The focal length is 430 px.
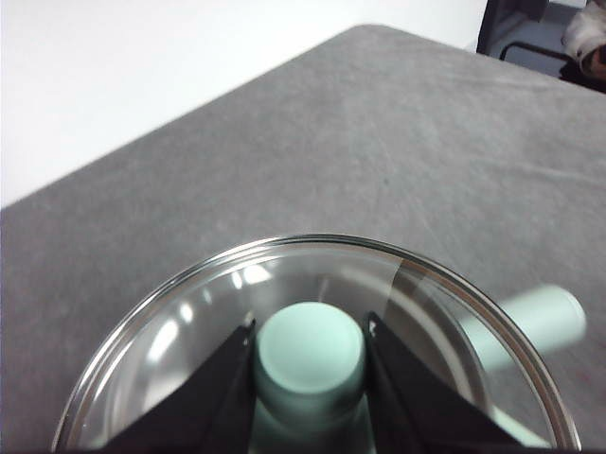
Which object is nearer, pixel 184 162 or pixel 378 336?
pixel 378 336

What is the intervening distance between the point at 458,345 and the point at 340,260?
6.0cm

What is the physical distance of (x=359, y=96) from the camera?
625 mm

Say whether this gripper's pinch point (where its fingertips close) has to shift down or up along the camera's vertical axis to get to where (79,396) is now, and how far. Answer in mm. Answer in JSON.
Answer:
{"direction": "down", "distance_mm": 27}

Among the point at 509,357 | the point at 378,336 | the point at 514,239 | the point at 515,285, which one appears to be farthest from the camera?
the point at 514,239

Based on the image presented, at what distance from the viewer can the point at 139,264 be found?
0.41 metres

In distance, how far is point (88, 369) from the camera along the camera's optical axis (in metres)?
0.15

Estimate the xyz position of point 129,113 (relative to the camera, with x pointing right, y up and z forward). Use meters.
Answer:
(-0.221, 0.140, 0.529)

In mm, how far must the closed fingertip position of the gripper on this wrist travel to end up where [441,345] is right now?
73

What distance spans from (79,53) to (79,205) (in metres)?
0.16

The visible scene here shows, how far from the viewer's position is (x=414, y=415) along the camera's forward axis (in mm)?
76

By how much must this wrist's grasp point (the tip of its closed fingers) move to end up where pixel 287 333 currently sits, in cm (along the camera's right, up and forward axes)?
(-0.7, 0.2, -1.1)

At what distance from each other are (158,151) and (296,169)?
17.4 centimetres

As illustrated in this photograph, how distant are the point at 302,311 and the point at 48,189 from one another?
0.47 meters

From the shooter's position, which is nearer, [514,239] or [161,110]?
[514,239]

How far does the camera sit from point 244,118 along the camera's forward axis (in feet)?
1.91

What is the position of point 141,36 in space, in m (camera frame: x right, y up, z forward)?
(-0.194, 0.220, 0.497)

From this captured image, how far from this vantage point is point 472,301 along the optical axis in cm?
17.1

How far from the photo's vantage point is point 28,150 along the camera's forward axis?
0.46 metres

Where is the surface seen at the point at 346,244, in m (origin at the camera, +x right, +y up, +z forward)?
(0.016, -0.008, 0.194)

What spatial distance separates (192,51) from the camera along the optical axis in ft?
1.83

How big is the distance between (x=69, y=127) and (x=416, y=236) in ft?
1.30

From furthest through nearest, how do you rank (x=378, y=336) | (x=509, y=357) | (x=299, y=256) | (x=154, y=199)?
(x=154, y=199), (x=299, y=256), (x=509, y=357), (x=378, y=336)

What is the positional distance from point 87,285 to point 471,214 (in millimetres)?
382

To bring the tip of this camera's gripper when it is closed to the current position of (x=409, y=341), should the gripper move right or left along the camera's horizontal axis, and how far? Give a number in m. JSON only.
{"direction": "right", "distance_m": 0.039}

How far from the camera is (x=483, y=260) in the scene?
0.41 metres

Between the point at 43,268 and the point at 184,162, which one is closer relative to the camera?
the point at 43,268
